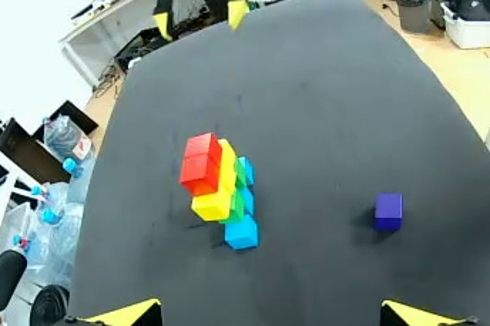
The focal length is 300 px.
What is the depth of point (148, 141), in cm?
54.7
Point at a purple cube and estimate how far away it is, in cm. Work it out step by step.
Pixel: (391, 211)
Edges: (388, 192), (388, 231)
Size in the image = 231 − 192 = 39 px
Real size ≈ 4.3 cm
Depth = focal length × real size ÷ size in the image = 300 × 4.3 ÷ 39 = 33.1 cm
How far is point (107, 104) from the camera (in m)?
2.353
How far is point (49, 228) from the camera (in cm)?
110.5
